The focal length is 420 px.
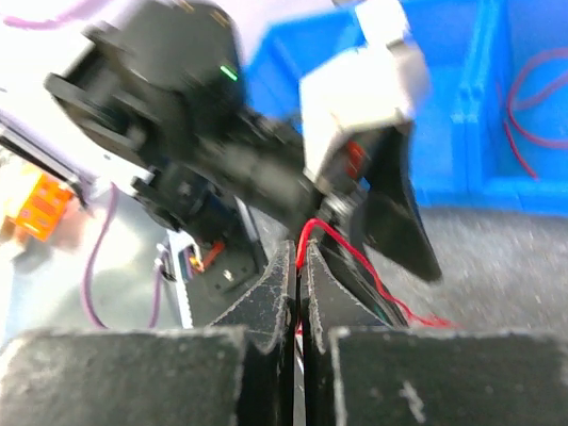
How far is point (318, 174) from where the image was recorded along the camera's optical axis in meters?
0.220

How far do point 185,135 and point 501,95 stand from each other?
34.4 centimetres

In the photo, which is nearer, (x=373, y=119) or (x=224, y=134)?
(x=373, y=119)

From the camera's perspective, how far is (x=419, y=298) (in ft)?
1.311

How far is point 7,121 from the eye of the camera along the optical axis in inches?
26.87

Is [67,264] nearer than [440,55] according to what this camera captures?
No

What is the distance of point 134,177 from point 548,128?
17.20 inches

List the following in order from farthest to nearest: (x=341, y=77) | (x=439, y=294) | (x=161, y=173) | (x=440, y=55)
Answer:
(x=440, y=55), (x=161, y=173), (x=439, y=294), (x=341, y=77)

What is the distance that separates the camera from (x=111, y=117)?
0.877ft

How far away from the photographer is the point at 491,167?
39.4 cm

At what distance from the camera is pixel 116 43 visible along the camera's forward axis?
0.201 meters

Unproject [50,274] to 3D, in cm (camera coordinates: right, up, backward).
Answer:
(-39.4, -10.3, -72.1)

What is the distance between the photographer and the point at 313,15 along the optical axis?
54.3cm

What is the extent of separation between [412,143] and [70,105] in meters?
0.370

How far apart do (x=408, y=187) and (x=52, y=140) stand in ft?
2.221

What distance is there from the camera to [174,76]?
0.194 meters

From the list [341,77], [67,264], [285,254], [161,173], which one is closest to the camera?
[285,254]

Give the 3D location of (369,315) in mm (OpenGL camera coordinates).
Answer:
(17, -21, -84)

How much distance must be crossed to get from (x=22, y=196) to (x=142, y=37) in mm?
684

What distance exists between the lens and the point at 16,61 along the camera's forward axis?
310mm

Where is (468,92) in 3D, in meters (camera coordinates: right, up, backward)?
(0.163, 0.107, -0.357)

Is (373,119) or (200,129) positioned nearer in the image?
(373,119)

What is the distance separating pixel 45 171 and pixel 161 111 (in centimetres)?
67.5
